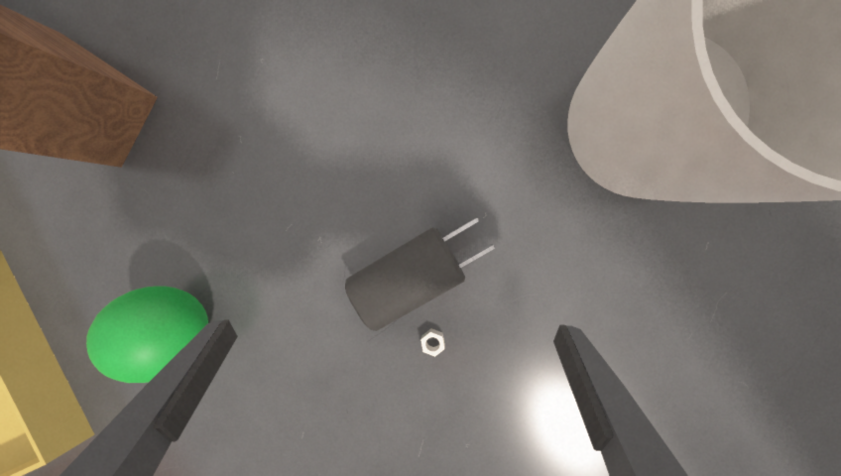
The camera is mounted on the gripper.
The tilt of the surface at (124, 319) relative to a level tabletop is 37°.
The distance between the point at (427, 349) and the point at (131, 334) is 0.115 m.
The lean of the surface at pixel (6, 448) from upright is 90°.
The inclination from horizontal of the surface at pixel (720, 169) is 89°.
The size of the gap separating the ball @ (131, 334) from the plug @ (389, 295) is 0.066 m.
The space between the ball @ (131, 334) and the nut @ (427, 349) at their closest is 0.096 m.
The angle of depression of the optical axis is 83°.
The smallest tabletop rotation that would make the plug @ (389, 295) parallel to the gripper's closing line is 31°.
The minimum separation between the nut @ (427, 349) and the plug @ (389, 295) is 0.014 m.
